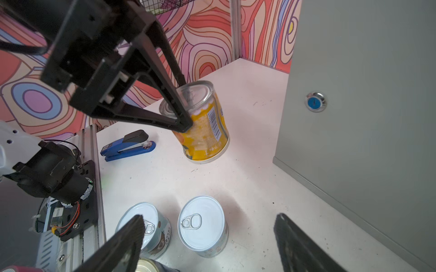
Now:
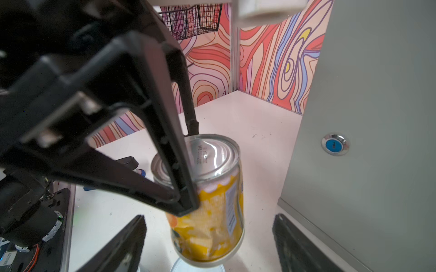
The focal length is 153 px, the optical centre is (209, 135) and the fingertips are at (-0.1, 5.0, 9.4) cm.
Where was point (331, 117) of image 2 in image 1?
[312, 77]
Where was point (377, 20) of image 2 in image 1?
out of view
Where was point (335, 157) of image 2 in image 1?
[316, 114]
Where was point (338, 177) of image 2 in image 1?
[319, 131]
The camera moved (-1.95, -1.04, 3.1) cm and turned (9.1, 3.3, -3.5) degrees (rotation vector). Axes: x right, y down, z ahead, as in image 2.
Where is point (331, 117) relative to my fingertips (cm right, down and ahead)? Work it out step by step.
Match in image 1: (312, 77)
Lens distortion: small
Without the rotation = (312, 77) rotated by (-9.1, -3.3, 3.5) degrees = (298, 110)
Shift in x = 298 − 331 = -33 px
Pixels from centre = 298 − 209 = 89 px
Depth = (focal length × move right − pixels from centre × move ahead) ÷ shift = (153 × (-1.95) − 89 × 3.1) ÷ (-33) = (-298.35 − 275.9) ÷ (-33) = -574.25 ÷ (-33) = 17.4 cm
Right of the camera ≈ 14.0 cm
Down from the camera ≈ -1.9 cm
Offset = (right, down, depth) − fingertips = (14.0, -1.9, 17.4) − (-0.1, 5.0, 9.4) = (14.1, -6.9, 8.0) cm
Is that point where the fingertips would close? no
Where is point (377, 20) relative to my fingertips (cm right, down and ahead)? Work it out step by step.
Match in image 1: out of view, so can't triangulate
Depth by eye ≈ 11.9 cm
Right of the camera ≈ 13.2 cm
Down from the camera ≈ -8.4 cm
Offset = (right, down, depth) − fingertips = (13.2, -8.4, 11.9) − (-0.1, 5.0, 9.4) = (13.3, -13.4, 2.5) cm
Is that point where the fingertips would close? no
